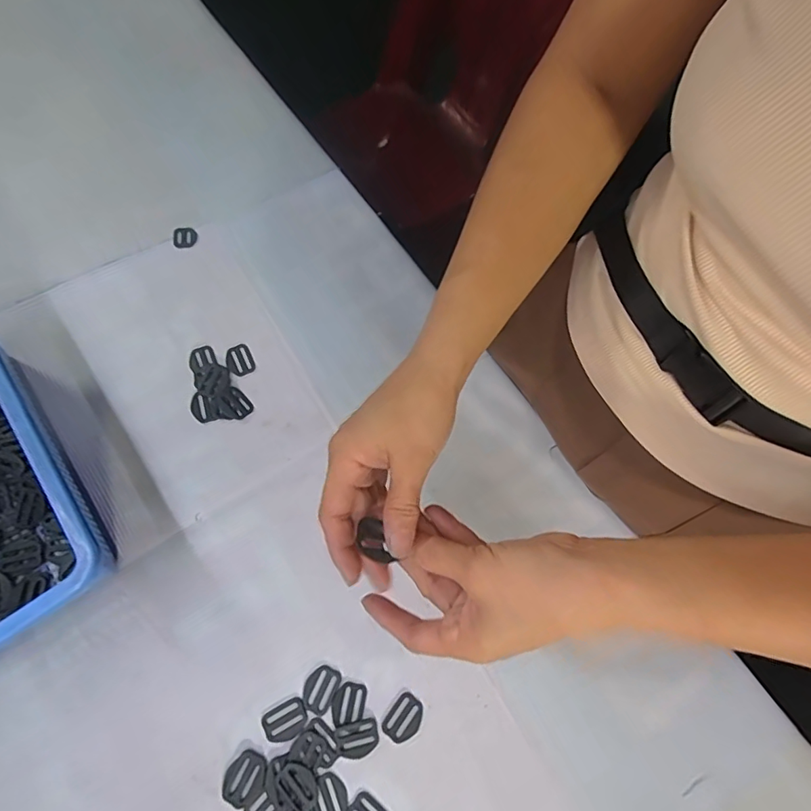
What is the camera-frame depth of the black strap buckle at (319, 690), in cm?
38.0
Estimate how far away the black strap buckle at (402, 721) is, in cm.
37.5
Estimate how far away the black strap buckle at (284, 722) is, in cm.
37.2
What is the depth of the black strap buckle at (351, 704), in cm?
37.8
